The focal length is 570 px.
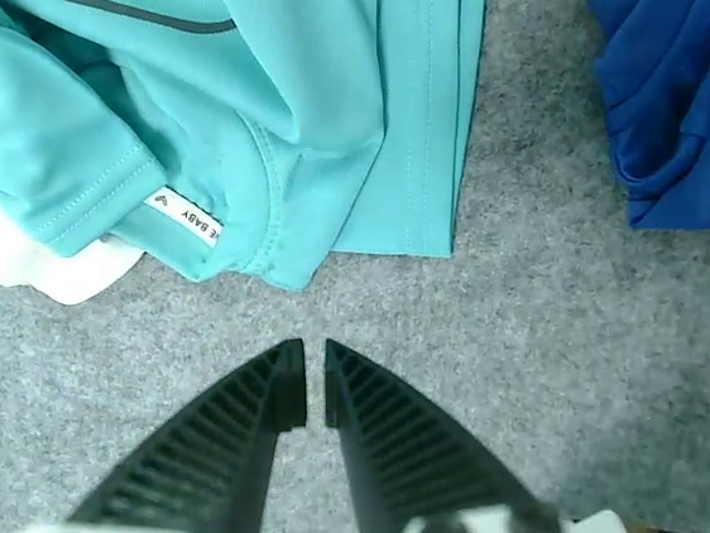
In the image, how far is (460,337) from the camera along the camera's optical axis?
0.240 m

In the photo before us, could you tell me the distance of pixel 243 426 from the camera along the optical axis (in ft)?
0.332

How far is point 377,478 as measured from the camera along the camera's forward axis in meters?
0.092

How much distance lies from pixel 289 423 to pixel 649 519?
0.189m

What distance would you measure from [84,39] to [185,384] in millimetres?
150

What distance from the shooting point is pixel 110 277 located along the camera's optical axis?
24.2 centimetres

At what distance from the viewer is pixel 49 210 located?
21.5 cm

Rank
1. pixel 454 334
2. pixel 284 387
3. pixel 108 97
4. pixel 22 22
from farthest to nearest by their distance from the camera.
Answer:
pixel 454 334 > pixel 108 97 > pixel 22 22 > pixel 284 387

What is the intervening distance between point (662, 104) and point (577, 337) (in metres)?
0.092

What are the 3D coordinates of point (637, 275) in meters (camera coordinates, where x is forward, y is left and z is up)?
(0.226, -0.110, -0.004)

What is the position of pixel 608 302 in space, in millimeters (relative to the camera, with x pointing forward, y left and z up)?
(229, -100, -14)

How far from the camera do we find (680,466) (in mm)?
233

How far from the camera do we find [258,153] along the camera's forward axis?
218mm

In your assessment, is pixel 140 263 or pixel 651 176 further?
pixel 140 263

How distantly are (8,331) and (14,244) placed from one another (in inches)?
2.69

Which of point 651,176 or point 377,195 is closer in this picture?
point 651,176

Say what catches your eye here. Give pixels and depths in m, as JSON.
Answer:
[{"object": "table", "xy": [567, 373], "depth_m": 0.235}, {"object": "white cloth", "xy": [12, 259], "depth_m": 0.224}, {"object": "crumpled teal shirt", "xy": [316, 81], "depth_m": 0.198}]

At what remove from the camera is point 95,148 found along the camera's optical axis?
20.9 cm
